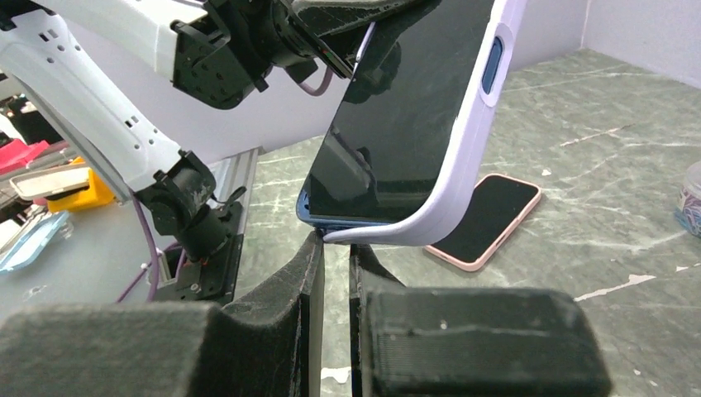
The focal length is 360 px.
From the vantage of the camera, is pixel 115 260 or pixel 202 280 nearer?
pixel 202 280

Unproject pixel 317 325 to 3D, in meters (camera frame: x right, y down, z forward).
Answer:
(-0.010, 0.031, 0.087)

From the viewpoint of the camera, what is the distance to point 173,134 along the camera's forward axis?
2.397 ft

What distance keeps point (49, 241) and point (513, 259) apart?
85.4 cm

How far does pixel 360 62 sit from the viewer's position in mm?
160

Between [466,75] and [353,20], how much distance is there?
9.2 centimetres

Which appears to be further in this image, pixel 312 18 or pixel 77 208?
pixel 77 208

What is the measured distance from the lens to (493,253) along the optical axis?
39.3 cm

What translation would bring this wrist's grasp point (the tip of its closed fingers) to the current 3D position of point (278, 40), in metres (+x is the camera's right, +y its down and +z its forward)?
(-0.054, -0.137, 0.121)

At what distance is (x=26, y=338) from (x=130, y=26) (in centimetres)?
34.2

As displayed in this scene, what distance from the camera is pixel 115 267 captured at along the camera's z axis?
1.887 feet

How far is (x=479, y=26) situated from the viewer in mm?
110

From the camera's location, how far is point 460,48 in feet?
0.363

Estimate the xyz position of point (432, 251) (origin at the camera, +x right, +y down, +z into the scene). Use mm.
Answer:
(87, 62, 411)

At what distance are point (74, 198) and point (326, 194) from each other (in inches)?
33.58

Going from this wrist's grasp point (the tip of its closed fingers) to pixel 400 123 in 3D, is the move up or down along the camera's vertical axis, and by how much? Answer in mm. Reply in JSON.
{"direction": "up", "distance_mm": 42}

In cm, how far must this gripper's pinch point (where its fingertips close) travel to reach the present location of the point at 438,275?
26.8

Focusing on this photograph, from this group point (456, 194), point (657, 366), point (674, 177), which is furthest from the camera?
point (674, 177)

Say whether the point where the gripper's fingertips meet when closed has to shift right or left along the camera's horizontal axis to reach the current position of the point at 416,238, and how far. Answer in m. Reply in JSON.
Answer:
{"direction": "right", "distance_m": 0.021}

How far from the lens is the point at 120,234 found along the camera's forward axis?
654mm

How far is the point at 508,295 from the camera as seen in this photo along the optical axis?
3.5 cm

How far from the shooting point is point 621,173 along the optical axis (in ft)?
1.411

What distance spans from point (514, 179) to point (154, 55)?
41.6cm

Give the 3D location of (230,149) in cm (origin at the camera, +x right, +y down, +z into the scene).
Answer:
(-27.4, -10.3, 77.4)

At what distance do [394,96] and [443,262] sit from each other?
30.8 cm

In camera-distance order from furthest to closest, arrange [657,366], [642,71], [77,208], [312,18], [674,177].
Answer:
[77,208]
[642,71]
[674,177]
[657,366]
[312,18]

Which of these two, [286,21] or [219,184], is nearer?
[286,21]
